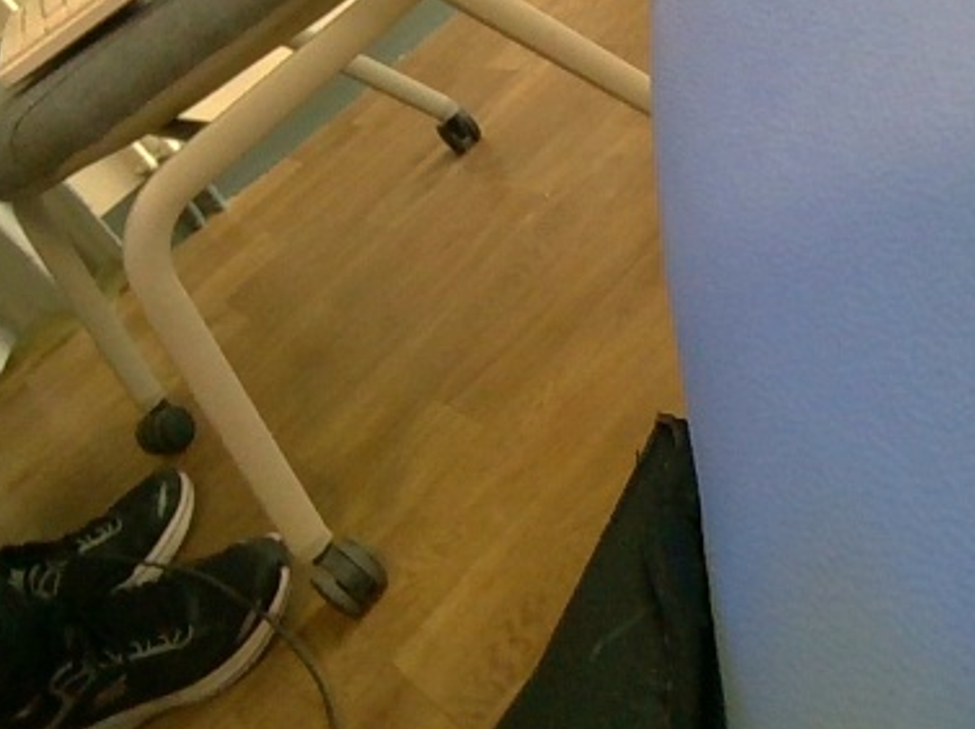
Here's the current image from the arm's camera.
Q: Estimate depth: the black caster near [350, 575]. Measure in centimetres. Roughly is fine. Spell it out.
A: seventy-eight centimetres
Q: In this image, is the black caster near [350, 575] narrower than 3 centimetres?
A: no
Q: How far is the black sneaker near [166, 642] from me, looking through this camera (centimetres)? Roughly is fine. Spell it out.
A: eighty centimetres
